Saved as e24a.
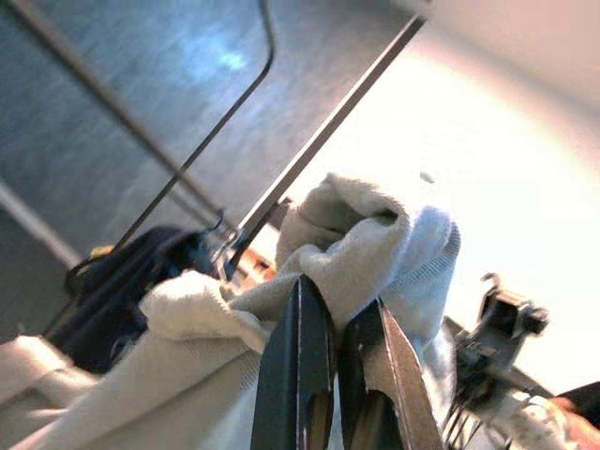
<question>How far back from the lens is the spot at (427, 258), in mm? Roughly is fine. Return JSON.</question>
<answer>{"estimate_mm": 105}</answer>
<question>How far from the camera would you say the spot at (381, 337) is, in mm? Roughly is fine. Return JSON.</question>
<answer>{"estimate_mm": 76}</answer>
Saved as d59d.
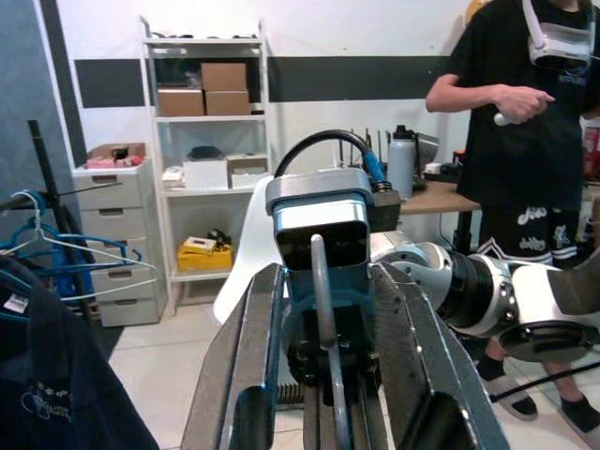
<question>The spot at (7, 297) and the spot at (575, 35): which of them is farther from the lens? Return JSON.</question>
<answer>{"estimate": "spot at (575, 35)"}</answer>
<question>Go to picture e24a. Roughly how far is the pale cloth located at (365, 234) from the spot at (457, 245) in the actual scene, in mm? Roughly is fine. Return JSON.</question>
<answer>{"estimate_mm": 38}</answer>
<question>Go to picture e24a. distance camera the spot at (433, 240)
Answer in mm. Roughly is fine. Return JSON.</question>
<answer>{"estimate_mm": 103}</answer>
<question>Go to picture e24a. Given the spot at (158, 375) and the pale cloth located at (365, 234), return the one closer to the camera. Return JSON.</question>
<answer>{"estimate": "pale cloth located at (365, 234)"}</answer>
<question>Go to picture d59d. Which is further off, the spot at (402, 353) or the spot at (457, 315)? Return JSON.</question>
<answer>{"estimate": "spot at (457, 315)"}</answer>
